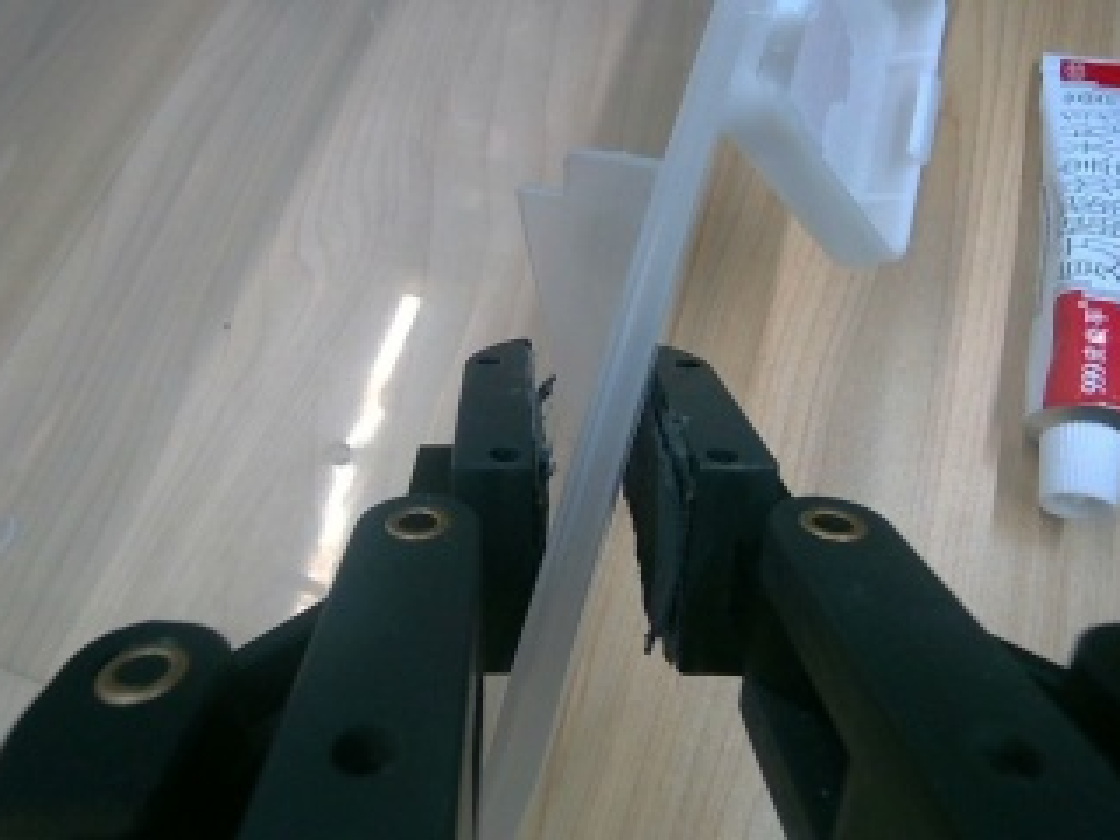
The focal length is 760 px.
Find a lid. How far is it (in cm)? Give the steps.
Pixel: (1083, 446)
Opposite edges: (1085, 421), (1085, 516)
Span in pixels = 516 - 421 = 95 px
True span: about 1.9 cm
Depth = focal length * true span / span in pixels = 760 * 1.9 / 95 = 15.2 cm
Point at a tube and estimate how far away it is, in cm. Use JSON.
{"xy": [1107, 99], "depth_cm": 19.2}
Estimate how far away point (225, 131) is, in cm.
23.4
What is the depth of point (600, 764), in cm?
15.7
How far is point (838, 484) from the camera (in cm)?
17.3
